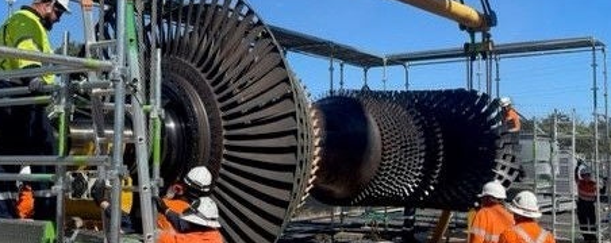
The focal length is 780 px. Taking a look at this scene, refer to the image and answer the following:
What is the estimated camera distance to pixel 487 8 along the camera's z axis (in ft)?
37.7

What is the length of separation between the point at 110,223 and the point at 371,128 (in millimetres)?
4646

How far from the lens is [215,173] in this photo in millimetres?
5283

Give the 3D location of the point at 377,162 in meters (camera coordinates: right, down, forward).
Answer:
(0.77, 0.44, 8.30)

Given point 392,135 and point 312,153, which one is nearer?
point 312,153

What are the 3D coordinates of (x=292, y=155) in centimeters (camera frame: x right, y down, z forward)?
(-9, 24, 533)

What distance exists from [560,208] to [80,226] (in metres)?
13.6

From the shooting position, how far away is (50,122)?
4.61 metres

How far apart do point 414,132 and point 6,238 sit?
18.6 ft

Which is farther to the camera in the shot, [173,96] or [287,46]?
[287,46]

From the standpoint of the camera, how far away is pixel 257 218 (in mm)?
5406

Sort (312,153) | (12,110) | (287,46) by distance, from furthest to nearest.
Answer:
(287,46)
(312,153)
(12,110)

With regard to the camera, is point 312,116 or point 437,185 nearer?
point 312,116

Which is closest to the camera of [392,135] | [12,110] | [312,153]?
[12,110]

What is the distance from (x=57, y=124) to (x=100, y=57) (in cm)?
63

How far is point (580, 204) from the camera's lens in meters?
14.2

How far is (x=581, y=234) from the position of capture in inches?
547

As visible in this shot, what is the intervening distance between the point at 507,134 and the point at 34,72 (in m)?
6.56

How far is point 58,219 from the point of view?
3.78m

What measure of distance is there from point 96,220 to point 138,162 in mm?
1108

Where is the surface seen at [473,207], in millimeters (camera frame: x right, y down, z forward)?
(1967, 1003, 9073)

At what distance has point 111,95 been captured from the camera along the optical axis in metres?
3.88

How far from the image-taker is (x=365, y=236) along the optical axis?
14.5 m
